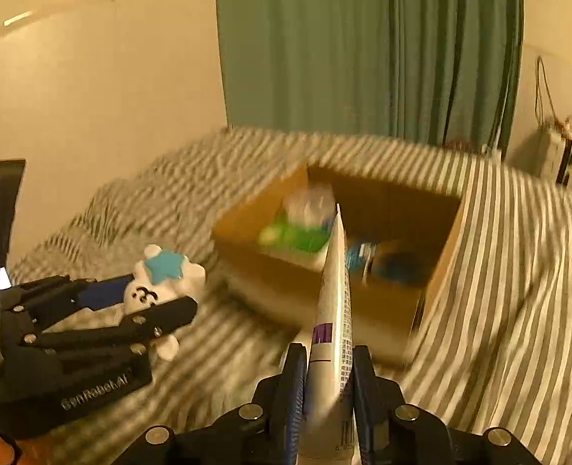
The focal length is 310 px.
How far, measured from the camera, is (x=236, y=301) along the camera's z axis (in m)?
0.358

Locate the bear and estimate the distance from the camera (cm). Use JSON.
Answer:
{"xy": [164, 284], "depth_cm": 17.8}

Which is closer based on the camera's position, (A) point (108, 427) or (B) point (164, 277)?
(B) point (164, 277)

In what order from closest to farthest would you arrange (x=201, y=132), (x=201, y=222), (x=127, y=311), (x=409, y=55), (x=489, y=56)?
1. (x=127, y=311)
2. (x=201, y=222)
3. (x=201, y=132)
4. (x=489, y=56)
5. (x=409, y=55)

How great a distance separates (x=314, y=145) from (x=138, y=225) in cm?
43.7

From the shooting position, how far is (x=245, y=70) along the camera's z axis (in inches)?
38.88

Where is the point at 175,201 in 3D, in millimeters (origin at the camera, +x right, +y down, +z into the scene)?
(-206, -61, 545)

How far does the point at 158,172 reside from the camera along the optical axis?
665mm

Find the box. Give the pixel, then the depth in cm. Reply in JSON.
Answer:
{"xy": [377, 303], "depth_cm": 21.6}

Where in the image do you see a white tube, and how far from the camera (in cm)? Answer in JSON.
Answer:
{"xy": [333, 338], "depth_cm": 10.7}

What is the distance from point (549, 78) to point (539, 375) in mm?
2124

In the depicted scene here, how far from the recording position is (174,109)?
2.447 feet

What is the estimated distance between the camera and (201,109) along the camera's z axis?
2.688ft

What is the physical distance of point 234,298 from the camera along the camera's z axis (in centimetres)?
36.3

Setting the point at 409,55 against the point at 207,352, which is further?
the point at 409,55

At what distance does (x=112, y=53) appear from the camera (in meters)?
0.545

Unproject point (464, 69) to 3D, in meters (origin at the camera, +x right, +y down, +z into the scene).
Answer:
(1.185, -1.208, 1.680)

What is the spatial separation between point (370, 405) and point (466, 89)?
2367 mm

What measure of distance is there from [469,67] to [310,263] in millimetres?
2237

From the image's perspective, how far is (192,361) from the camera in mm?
288
